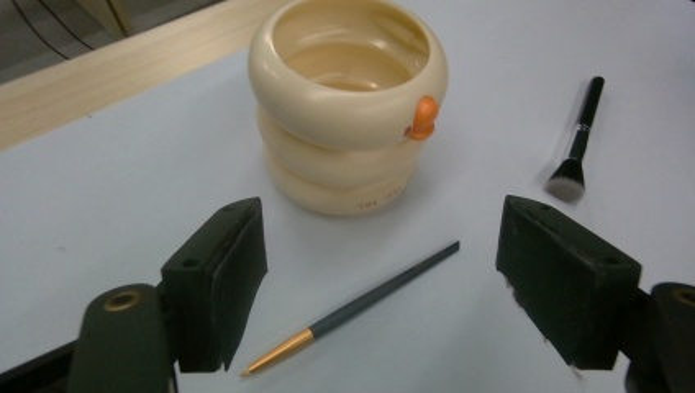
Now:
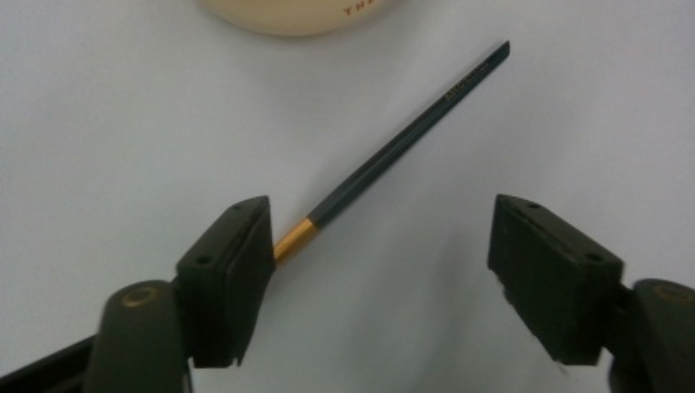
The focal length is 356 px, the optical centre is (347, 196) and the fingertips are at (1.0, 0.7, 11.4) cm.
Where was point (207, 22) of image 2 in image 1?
[275, 195]
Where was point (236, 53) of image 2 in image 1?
[287, 216]
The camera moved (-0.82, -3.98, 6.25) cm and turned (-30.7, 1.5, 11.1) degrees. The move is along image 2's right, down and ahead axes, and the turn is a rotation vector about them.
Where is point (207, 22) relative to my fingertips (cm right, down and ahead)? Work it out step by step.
Match in image 1: (275, 195)
Lens distortion: small, but the parallax is too slight for a reliable depth
Depth by eye ≈ 13.9 cm
Right of the camera = (x − centre x) × depth / focal length = (207 − 347) × 13.9 / 356 = -5.5 cm
Down from the camera = (y − centre y) × depth / focal length = (22 − 196) × 13.9 / 356 = -6.8 cm
From the fingertips = (right, down, depth) − fingertips = (-5.5, -6.8, 13.9) − (1.0, 0.7, 11.4) = (-6.5, -7.5, 2.5) cm
If I closed now, would that point be between the fingertips? no
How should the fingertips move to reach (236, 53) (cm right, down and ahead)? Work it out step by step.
Match in image 1: (287, 216)
Lens distortion: small
Corrected for the turn = (287, 216) rotated by (30.7, -1.5, -11.1) degrees = (255, 26)
Parallax in y = 26 − 53 = -27 px
Pixels from centre = 26 − 196 = -170 px
Depth = (focal length × move down − pixels from centre × move ahead) / parallax = (356 × (-3.98) − (-170) × 6.25) / (-27) = (-1416.88 − (-1062.5)) / (-27) = -354.38 / (-27) = 13.1 cm
Right of the camera = (x − centre x) × depth / focal length = (236 − 347) × 13.1 / 356 = -4.1 cm
Down from the camera = (y − centre y) × depth / focal length = (53 − 196) × 13.1 / 356 = -5.3 cm
From the fingertips = (right, down, depth) − fingertips = (-4.1, -5.3, 13.1) − (1.0, 0.7, 11.4) = (-5.1, -6.0, 1.7) cm
If I closed now, would that point be between the fingertips? no
